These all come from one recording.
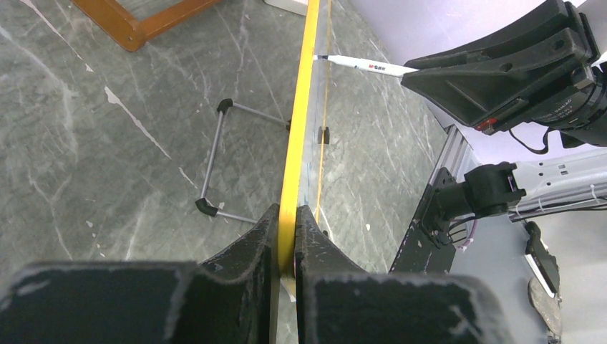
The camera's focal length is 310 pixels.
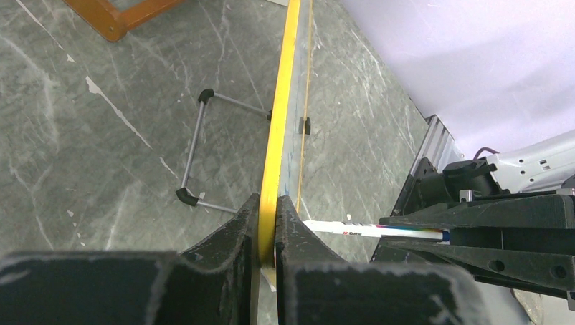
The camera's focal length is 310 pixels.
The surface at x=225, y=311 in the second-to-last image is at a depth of 0.049m.
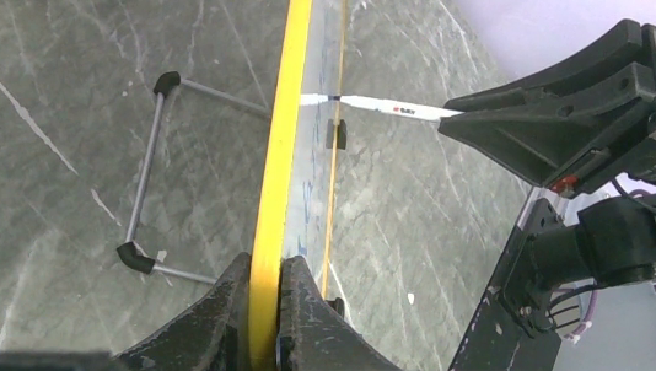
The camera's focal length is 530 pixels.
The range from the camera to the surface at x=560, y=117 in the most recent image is 0.321m.
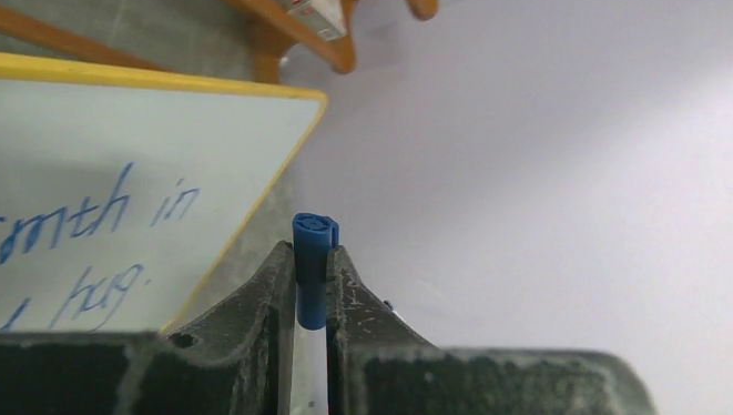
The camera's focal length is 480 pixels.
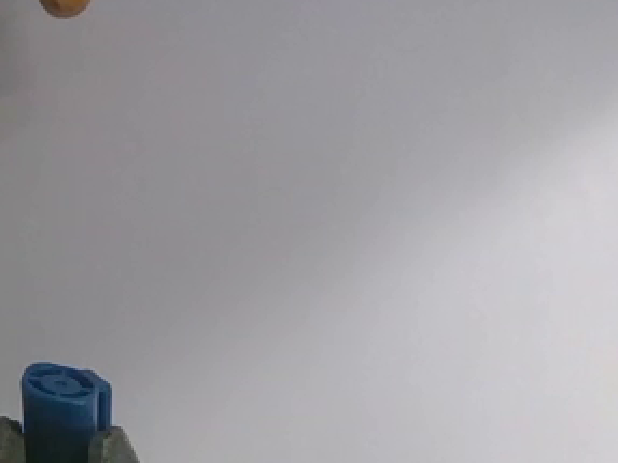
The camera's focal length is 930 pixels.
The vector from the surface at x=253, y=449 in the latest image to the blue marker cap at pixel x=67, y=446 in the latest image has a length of 0.631m.
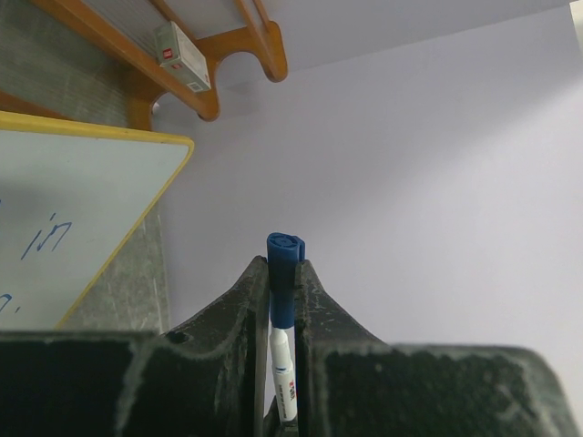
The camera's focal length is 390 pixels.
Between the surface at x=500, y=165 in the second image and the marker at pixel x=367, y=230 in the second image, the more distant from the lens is the surface at x=500, y=165 in the second image.
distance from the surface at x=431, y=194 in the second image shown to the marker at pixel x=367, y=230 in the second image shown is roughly 0.412m
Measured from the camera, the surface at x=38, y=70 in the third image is 0.340m away.
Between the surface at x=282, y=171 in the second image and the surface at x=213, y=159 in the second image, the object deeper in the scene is the surface at x=213, y=159 in the second image.
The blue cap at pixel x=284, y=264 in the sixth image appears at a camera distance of 0.136m.
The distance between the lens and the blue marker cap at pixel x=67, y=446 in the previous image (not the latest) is 0.127m.
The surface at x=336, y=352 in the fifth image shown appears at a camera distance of 0.767m.
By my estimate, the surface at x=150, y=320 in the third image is 0.331m from the camera.
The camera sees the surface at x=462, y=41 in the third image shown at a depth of 0.736m.
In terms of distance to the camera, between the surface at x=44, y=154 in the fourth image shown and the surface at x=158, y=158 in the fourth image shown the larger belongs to the surface at x=158, y=158 in the fourth image shown.
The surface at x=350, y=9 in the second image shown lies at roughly 0.779m from the camera.
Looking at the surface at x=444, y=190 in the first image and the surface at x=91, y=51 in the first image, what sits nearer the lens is the surface at x=91, y=51 in the first image.
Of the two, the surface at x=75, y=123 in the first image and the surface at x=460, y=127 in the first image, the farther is the surface at x=460, y=127 in the first image.
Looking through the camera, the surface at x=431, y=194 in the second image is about 0.601m away.
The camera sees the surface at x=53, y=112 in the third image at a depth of 0.336m.
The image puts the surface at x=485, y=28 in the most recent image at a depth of 0.789m.
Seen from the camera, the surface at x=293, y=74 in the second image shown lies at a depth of 0.153m.
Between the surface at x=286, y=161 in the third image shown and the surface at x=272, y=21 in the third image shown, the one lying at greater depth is the surface at x=272, y=21 in the third image shown.
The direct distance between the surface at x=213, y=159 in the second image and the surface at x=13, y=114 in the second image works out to 0.193m.
